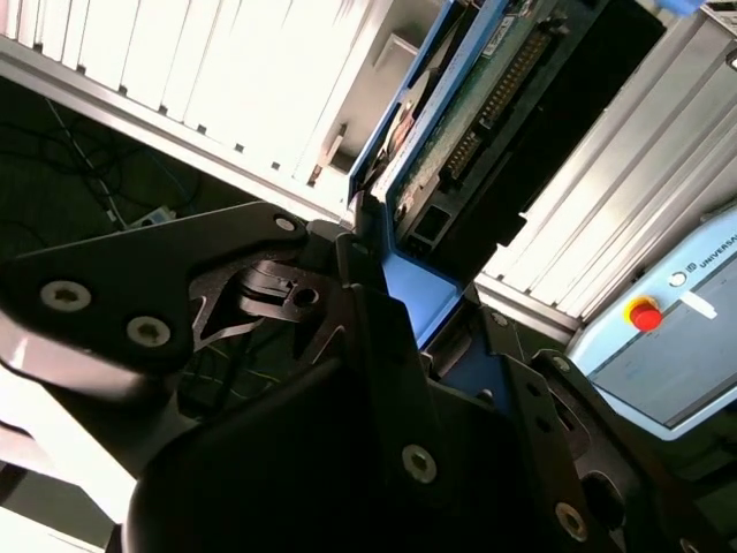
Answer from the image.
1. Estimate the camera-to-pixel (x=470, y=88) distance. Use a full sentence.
Relative to the camera, pixel (x=470, y=88) sits at a depth of 13.1 cm.
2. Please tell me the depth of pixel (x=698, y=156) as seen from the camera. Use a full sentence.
Pixel (x=698, y=156) sits 44.8 cm from the camera.
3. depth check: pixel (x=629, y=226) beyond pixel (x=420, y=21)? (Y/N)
Y
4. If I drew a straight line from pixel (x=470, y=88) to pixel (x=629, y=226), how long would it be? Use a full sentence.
Between pixel (x=470, y=88) and pixel (x=629, y=226), the distance is 43.6 cm.
